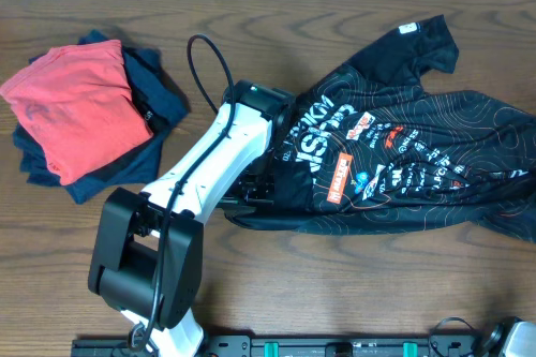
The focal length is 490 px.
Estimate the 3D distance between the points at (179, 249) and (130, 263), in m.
0.07
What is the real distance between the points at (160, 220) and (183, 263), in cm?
5.6
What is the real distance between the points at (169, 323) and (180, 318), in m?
0.03
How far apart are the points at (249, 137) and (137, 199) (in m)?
0.15
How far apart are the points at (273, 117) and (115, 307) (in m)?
0.27
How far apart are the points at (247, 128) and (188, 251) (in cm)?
17.3
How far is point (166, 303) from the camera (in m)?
0.46
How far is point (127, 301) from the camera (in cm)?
47.2
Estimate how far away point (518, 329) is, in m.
0.67
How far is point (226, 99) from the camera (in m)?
0.59
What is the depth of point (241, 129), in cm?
55.7
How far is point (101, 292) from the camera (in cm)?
48.0
